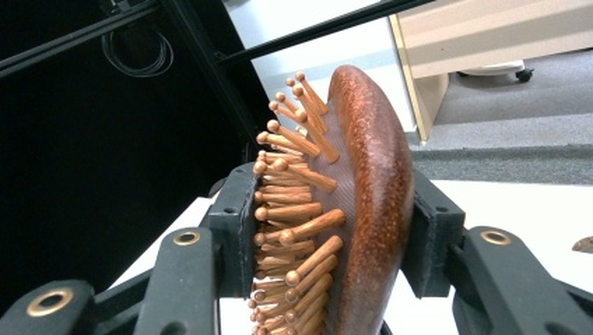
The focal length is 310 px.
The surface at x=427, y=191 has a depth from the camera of 83 mm.
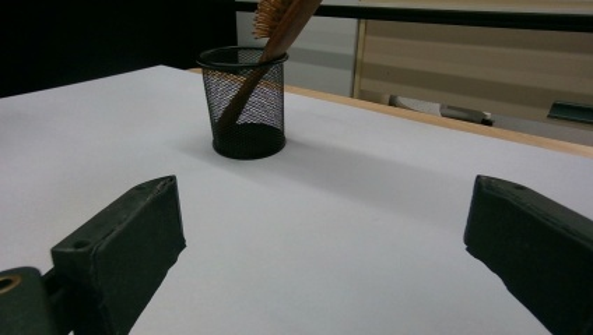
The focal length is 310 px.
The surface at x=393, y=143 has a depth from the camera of 349 mm.
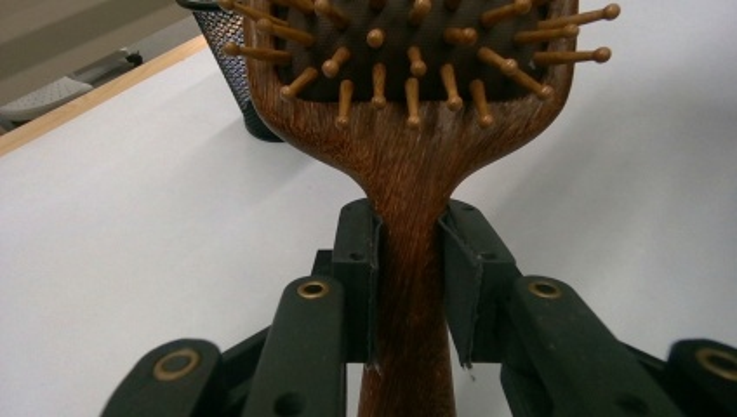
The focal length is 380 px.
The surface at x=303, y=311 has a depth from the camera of 62 mm.
